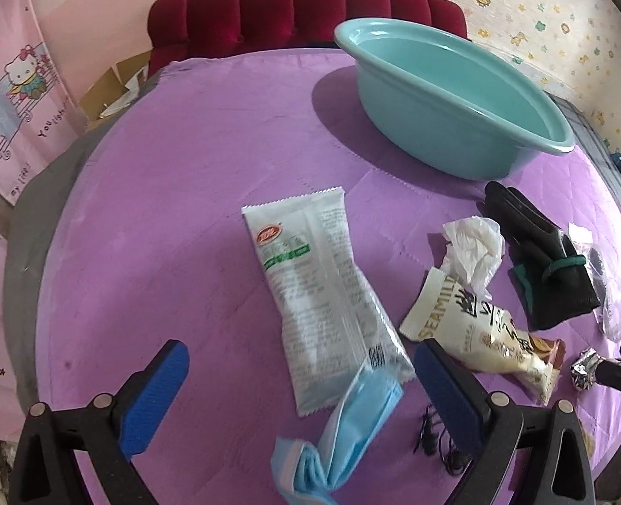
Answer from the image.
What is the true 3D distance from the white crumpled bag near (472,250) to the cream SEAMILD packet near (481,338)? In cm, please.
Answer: 6
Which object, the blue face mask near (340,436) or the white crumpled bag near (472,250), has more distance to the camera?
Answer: white crumpled bag
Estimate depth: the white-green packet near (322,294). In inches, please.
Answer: 6
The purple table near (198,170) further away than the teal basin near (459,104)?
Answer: yep
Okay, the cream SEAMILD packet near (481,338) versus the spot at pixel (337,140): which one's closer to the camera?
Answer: cream SEAMILD packet near (481,338)
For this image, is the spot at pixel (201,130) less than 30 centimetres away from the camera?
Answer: yep
